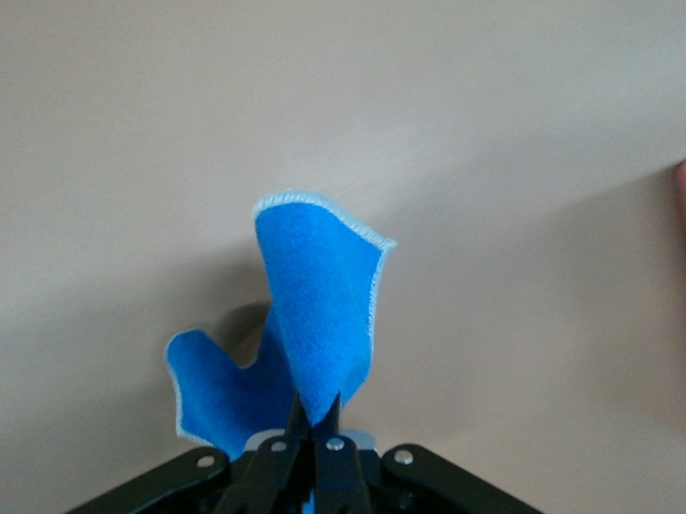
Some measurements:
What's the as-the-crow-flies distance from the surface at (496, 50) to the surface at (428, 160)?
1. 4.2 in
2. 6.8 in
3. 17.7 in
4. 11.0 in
1
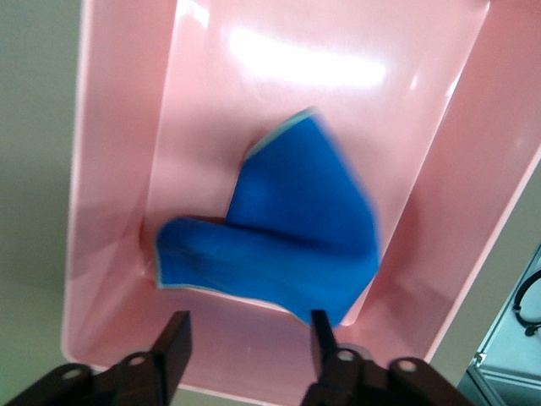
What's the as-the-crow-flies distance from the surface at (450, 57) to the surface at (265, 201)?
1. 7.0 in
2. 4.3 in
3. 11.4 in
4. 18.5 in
1
